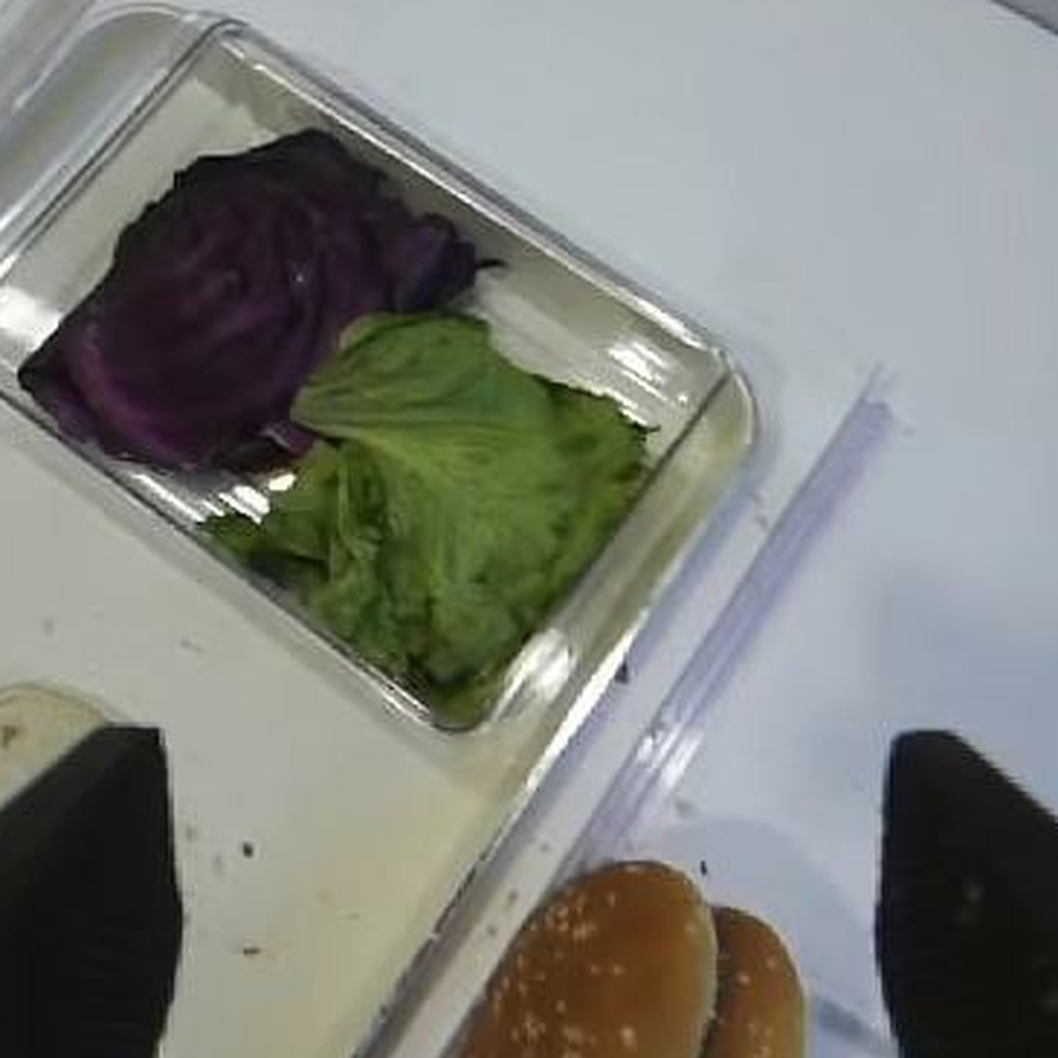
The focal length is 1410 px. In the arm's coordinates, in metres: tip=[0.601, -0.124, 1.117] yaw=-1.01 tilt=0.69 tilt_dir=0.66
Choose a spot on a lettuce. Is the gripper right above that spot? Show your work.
Lettuce: at (453, 491)
Where the gripper would land: (595, 873)
Gap right in the picture ≈ -0.040 m
Gap up in the picture ≈ 0.104 m
Picture right, in the arm's axes = (cos(yaw), sin(yaw)) = (cos(-1.01), sin(-1.01)) = (0.532, -0.847)
Picture up, in the arm's axes = (-sin(yaw), cos(yaw)) = (0.847, 0.532)
Move = gap right × picture right + gap up × picture up = -0.040 × (0.532, -0.847) + 0.104 × (0.847, 0.532) = (0.067, 0.089) m
New position = tip + move = (0.601, -0.124) + (0.067, 0.089) = (0.668, -0.035) m
Distance to move = √(0.067² + 0.089²) = 0.111 m
Lined up (within 0.02 m)? 0.111 ≥ 0.02, so no
